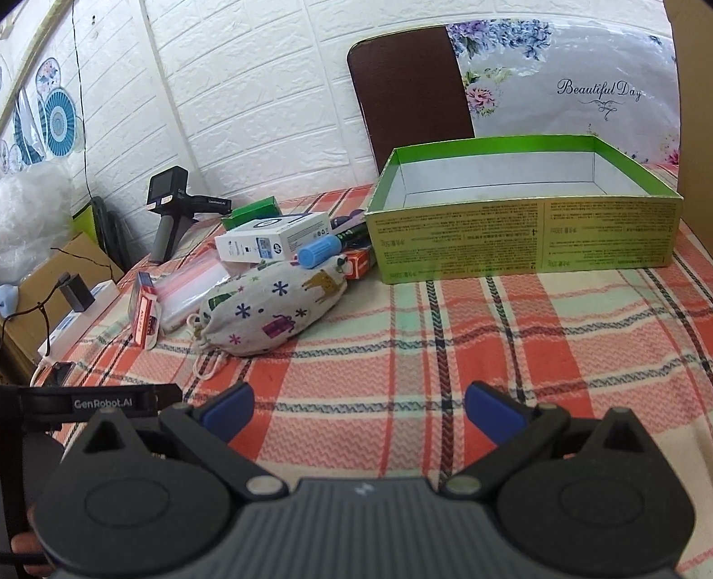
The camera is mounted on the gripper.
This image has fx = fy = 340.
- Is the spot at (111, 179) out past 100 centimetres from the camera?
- no
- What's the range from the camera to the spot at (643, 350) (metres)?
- The spot at (643, 350) sits about 0.155 metres away.
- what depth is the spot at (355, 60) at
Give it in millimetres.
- Depth: 451 millimetres.
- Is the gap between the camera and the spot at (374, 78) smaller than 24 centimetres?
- no
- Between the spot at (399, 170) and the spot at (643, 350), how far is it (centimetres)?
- approx 35.3 centimetres
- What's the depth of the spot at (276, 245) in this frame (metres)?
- It's roughly 0.310 metres from the lens.
